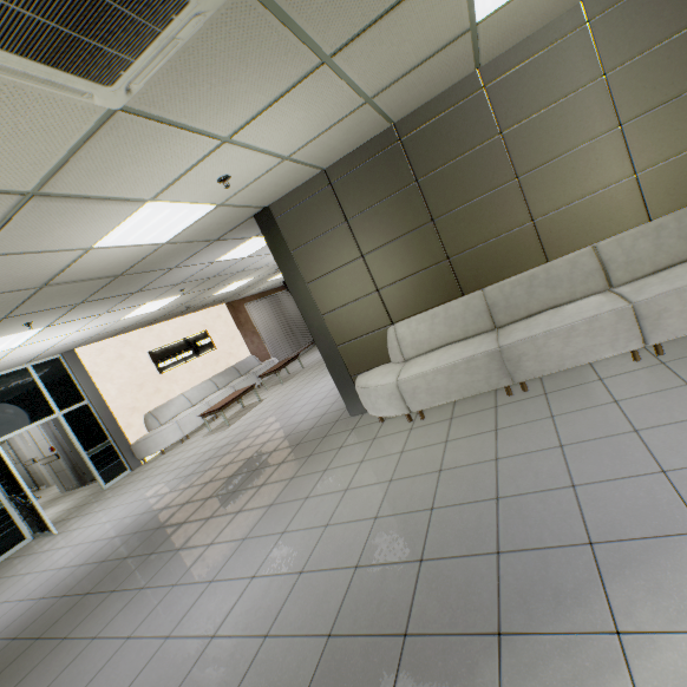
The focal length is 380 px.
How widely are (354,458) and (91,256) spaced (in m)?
3.68

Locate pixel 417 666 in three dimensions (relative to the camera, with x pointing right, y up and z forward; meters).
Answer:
(0.36, -1.58, 1.80)

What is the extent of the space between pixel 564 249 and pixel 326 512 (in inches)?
150

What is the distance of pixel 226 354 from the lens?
13.6m

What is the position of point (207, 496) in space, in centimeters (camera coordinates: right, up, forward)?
(-194, -218, 539)

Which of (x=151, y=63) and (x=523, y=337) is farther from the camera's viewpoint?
(x=523, y=337)

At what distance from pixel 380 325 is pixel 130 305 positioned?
5.15 m

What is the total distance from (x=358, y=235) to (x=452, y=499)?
3452 mm

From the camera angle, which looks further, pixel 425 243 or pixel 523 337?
pixel 425 243

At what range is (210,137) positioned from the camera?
3014 millimetres

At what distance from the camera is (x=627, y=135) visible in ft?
12.3

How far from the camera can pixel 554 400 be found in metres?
3.56

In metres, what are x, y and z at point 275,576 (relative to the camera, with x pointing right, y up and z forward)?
(-0.53, -1.85, 2.96)

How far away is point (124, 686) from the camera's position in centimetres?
258

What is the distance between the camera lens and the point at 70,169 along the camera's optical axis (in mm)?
2615

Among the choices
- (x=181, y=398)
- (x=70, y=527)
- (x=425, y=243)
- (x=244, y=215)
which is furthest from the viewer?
(x=181, y=398)

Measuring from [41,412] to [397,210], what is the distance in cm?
874

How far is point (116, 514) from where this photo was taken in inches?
260

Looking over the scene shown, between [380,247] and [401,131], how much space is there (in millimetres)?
1331

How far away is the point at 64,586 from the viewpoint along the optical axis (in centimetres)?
466

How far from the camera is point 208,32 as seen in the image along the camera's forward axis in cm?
203

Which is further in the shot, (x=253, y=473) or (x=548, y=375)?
(x=253, y=473)

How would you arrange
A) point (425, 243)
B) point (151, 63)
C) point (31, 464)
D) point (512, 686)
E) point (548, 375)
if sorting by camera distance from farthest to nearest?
point (31, 464) > point (425, 243) > point (548, 375) > point (151, 63) > point (512, 686)
